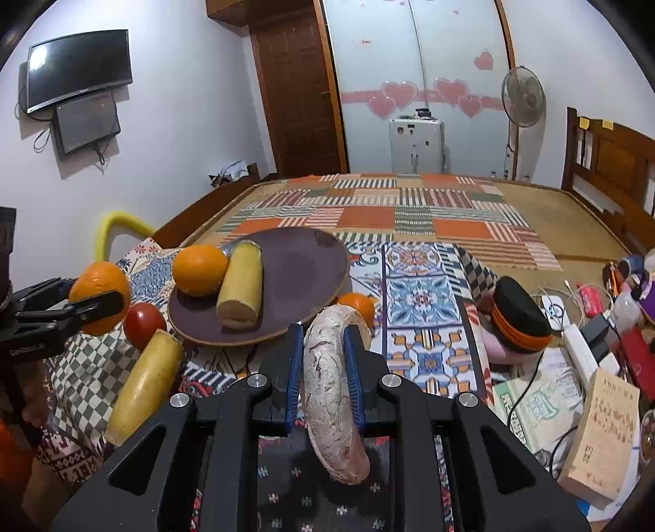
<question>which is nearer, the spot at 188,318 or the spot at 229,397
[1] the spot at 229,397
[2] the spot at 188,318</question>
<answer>1</answer>
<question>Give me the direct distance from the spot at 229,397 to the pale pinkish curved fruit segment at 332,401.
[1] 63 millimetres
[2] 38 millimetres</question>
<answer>2</answer>
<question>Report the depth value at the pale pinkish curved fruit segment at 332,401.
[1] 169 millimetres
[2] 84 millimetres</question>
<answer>2</answer>
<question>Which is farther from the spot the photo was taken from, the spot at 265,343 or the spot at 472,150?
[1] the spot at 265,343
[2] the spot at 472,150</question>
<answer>2</answer>
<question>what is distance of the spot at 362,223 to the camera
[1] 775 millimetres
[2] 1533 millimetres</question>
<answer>1</answer>
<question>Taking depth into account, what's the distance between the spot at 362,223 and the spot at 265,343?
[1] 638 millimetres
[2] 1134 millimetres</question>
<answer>1</answer>
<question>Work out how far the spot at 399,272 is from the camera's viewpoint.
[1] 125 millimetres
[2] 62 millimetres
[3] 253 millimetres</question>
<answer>3</answer>
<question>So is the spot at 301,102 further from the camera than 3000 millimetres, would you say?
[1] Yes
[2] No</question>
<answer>2</answer>
